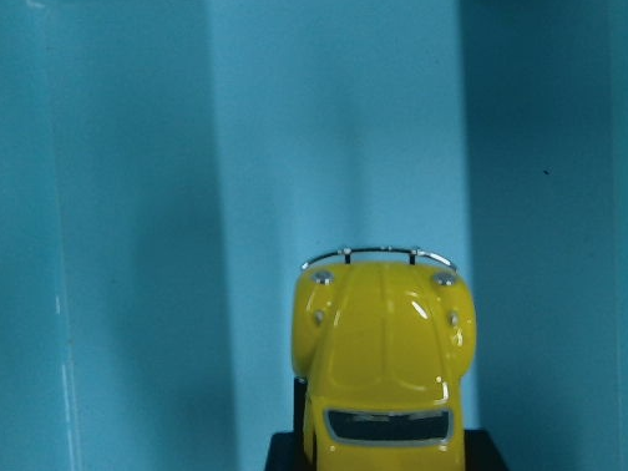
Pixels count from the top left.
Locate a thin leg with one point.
I don't see any thin leg in this image.
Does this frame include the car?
yes
